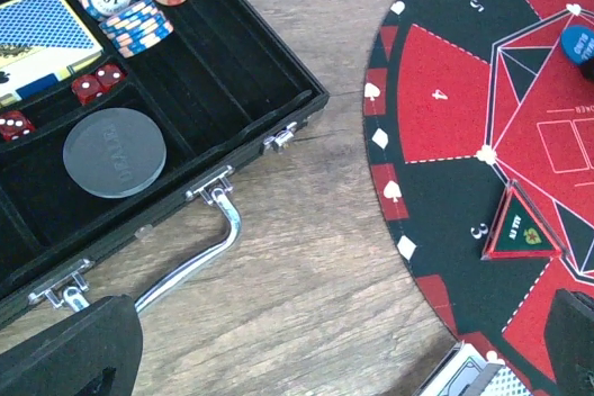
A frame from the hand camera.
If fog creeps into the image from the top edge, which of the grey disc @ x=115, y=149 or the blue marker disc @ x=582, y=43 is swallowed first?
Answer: the blue marker disc
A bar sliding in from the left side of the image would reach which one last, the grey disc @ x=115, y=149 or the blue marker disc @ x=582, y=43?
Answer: the blue marker disc
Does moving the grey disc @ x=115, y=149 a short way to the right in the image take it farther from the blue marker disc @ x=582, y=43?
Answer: no
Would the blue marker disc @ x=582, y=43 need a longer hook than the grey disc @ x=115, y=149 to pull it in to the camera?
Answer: yes
